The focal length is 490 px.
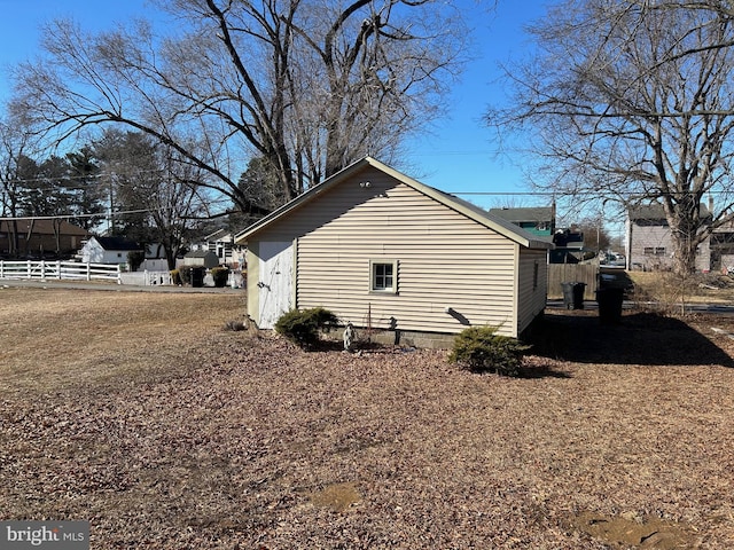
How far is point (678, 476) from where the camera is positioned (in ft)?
14.7

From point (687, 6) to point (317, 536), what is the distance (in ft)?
35.1

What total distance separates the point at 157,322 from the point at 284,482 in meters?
11.9

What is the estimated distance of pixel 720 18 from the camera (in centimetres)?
950

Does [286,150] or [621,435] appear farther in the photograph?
[286,150]

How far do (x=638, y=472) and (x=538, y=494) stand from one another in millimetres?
1158

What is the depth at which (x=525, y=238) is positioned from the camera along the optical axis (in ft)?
31.2

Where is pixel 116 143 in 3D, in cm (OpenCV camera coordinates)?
(-1342, -703, 2638)

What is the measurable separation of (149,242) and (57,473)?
51.6m

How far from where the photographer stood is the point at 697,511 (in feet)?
12.5

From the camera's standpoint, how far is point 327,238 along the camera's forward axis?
442 inches

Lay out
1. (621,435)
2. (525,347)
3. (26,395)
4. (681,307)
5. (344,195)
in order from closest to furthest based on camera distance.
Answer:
(621,435) → (26,395) → (525,347) → (344,195) → (681,307)

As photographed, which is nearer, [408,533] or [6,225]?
[408,533]

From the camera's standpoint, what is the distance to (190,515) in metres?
3.80

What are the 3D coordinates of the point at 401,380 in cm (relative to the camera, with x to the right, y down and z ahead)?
(58, 175, 812)

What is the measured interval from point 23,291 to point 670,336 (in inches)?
1070

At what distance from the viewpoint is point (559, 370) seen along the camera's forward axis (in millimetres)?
9109

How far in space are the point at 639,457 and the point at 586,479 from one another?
35.9 inches

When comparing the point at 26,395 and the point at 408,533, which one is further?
the point at 26,395

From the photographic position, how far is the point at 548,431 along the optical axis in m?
5.75

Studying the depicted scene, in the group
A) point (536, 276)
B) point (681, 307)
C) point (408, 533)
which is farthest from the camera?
point (681, 307)

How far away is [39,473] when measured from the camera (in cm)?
448

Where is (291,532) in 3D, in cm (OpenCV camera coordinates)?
(-54, 186, 355)
